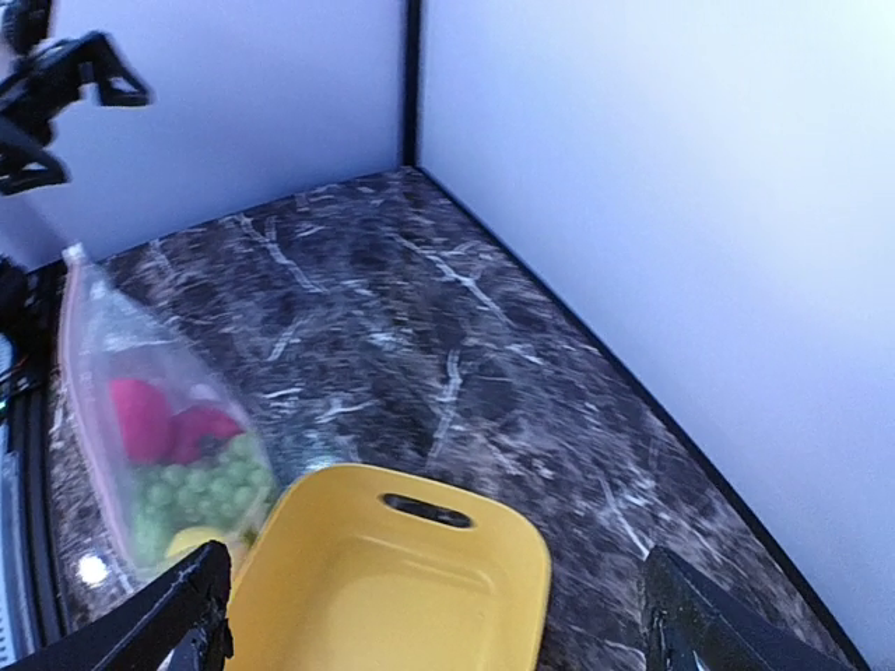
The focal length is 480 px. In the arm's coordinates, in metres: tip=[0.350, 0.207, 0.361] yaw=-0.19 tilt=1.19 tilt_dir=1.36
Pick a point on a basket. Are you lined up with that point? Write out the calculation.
Basket: pixel (421, 561)
Spot straight below the gripper: (409, 668)
Gap right in the image ≈ 0.009 m
Gap up in the image ≈ 0.103 m
Image right, in the arm's axes = (cos(yaw), sin(yaw)) = (cos(-0.19), sin(-0.19)) = (0.982, -0.189)
Image up, in the arm's axes = (-sin(yaw), cos(yaw)) = (0.189, 0.982)
Move = gap right × image right + gap up × image up = 0.009 × (0.982, -0.189) + 0.103 × (0.189, 0.982) = (0.028, 0.099) m
New position = tip + move = (0.350, 0.207) + (0.028, 0.099) = (0.378, 0.306) m
Length of the move = √(0.028² + 0.099²) = 0.103 m
Lined up (within 0.02 m)? 0.103 ≥ 0.02, so no
